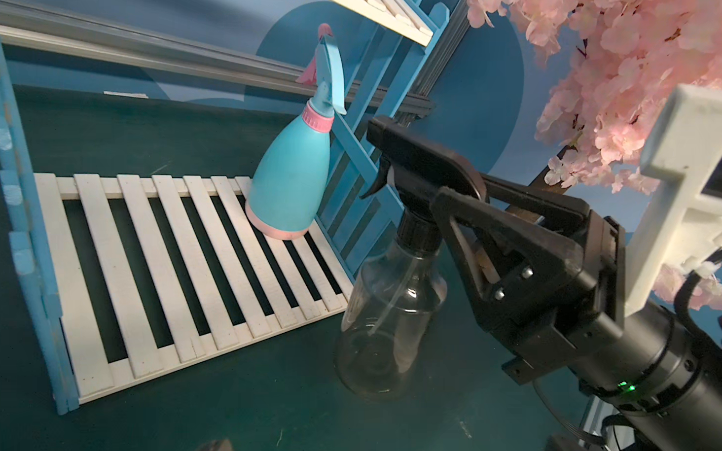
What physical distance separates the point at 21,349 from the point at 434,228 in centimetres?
30.6

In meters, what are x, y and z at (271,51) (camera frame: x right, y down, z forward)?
(-0.137, -0.253, 0.557)

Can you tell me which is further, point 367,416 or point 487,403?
point 487,403

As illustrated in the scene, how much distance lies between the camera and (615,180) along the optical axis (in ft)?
1.477

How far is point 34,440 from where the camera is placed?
22.7 cm

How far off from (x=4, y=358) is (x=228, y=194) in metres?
0.226

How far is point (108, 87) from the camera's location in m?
0.448

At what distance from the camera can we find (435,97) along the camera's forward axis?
0.760 m

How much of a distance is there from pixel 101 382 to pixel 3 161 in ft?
0.522

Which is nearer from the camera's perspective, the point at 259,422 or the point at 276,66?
the point at 259,422

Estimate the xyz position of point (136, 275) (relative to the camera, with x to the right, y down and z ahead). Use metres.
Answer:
(-0.205, 0.045, 0.322)

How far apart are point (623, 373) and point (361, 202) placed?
301 millimetres

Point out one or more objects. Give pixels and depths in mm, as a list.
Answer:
- light-blue bottle (289,186): 370 mm
- dark bottle (390,324): 248 mm

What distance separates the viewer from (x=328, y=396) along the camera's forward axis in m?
0.330

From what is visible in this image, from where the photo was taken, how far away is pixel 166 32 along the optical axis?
1.520 feet

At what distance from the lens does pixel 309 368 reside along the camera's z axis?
1.115 ft

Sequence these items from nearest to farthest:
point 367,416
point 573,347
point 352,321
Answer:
point 573,347
point 352,321
point 367,416

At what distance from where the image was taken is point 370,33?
36.3 centimetres
